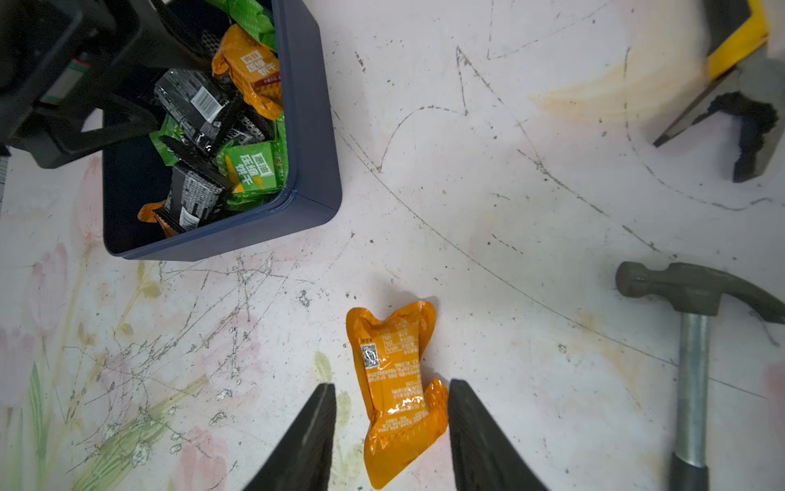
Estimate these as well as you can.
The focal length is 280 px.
1. Would a person carrying the hammer at [693, 340] over to the storage box at [315, 127] have to move it toward the right or the left side of the photo?
Options: right | left
left
2. hey, quick one: if someone slid the hammer at [693, 340] over to the storage box at [315, 127], would it be getting closer to the camera or farther from it?
Options: closer | farther
farther
3. To steer the gripper toward the storage box at [315, 127], which vertical direction in the image is correct?
Options: down | up
up
